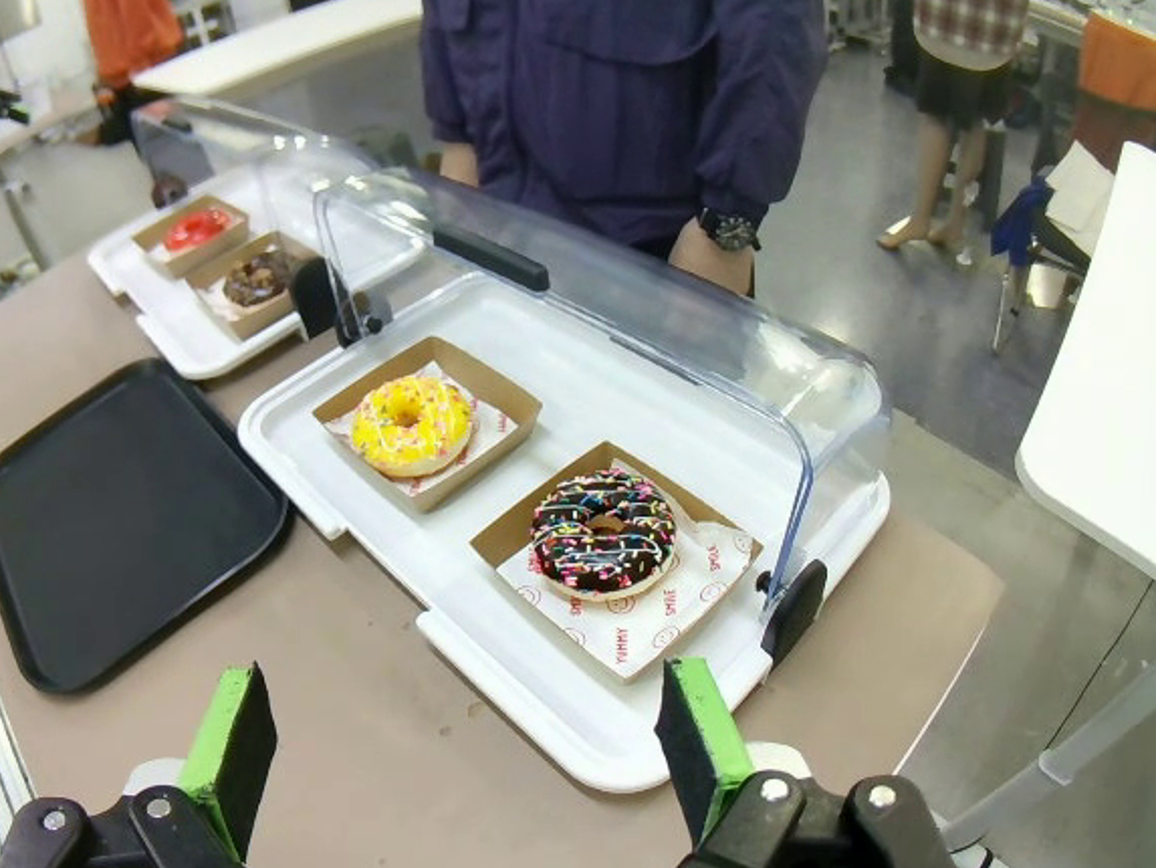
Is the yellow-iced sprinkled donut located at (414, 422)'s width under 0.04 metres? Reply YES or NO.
NO
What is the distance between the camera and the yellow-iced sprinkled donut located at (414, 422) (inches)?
approximately 22.3 inches
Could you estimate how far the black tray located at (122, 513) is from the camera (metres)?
approximately 0.570 metres
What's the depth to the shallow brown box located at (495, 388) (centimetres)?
approximately 58.9 centimetres
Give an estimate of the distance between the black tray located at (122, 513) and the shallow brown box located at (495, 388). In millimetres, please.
approximately 342 millimetres
